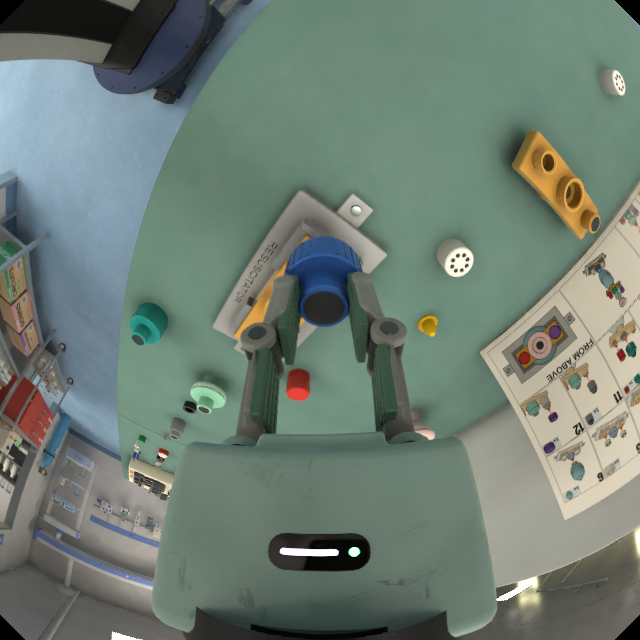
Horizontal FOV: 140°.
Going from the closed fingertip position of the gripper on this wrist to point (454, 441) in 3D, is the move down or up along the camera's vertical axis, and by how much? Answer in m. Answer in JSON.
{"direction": "down", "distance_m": 0.035}

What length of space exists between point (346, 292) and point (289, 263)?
39mm

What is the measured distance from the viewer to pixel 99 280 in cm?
111.4

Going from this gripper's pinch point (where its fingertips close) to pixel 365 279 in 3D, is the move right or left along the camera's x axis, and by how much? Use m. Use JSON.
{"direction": "right", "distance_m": 0.021}

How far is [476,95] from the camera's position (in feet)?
0.434

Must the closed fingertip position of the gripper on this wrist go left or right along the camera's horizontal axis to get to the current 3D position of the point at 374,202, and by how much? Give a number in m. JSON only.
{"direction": "right", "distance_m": 0.044}

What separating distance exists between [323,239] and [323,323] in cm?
5.0

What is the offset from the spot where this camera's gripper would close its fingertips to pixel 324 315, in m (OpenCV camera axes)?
(0.000, 0.004, 0.004)

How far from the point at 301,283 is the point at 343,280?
2.3 cm

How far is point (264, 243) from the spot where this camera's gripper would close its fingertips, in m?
0.113

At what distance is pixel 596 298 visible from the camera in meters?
0.196

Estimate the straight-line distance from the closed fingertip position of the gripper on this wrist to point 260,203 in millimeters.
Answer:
126

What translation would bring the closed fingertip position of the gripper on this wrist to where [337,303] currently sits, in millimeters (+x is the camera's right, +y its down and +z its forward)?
(7, -2, -1)

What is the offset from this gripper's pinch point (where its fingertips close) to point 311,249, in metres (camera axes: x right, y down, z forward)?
(-0.007, -0.033, 0.006)

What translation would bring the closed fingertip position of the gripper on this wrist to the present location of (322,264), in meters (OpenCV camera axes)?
(-0.001, -0.023, 0.002)

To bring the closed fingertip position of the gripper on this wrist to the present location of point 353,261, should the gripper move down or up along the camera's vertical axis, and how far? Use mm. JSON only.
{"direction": "up", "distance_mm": 26}

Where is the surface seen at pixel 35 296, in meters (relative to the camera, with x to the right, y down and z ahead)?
(-2.200, -0.182, 1.155)

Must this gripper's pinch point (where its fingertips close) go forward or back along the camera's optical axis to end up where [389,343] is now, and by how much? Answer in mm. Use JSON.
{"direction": "back", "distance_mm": 40}

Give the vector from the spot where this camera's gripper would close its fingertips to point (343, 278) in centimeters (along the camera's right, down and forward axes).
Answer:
(1.1, -1.7, 0.8)

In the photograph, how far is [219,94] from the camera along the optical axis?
0.463ft
